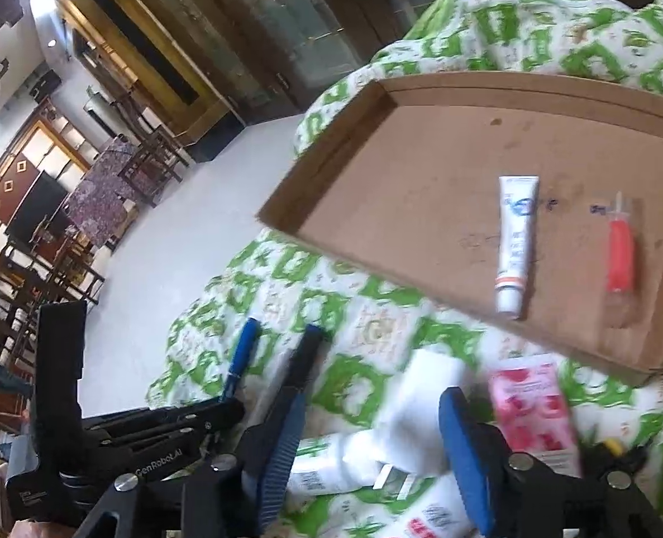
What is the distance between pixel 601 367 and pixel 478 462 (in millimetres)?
100

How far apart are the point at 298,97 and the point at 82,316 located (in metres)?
2.115

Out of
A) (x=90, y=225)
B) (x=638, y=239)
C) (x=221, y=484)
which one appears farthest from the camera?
(x=90, y=225)

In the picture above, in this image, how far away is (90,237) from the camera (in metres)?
2.868

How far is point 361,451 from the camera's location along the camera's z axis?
151 mm

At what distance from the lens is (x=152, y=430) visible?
168mm

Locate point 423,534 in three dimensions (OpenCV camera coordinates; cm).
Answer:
(3.7, 11.4, 11.1)

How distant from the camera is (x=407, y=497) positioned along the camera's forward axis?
14.6cm

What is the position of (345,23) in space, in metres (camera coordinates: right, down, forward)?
(0.024, -1.086, 1.232)

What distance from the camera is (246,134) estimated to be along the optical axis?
8.095 ft

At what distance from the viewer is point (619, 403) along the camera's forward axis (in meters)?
0.111

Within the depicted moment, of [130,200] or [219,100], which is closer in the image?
[219,100]

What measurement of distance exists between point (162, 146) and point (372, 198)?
3.254m

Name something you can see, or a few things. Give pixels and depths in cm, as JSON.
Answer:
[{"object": "small red-orange vial", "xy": [619, 257], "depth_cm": 13.5}, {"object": "shallow cardboard tray", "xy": [483, 191], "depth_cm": 22.0}, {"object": "white tube", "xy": [514, 241], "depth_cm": 17.8}, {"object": "pink flowered packet", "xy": [533, 415], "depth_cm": 12.5}]

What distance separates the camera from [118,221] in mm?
3022

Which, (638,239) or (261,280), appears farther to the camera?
(261,280)

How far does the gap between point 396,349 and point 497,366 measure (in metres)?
0.062

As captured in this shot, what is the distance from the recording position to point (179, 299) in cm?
155.8
